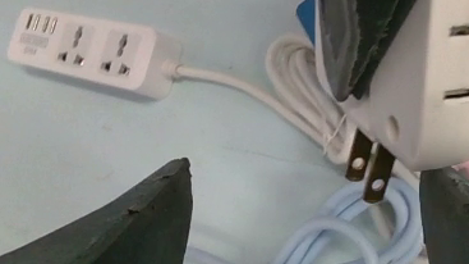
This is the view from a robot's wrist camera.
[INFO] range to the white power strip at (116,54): 0.416 metres
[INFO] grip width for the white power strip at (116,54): 0.050 metres
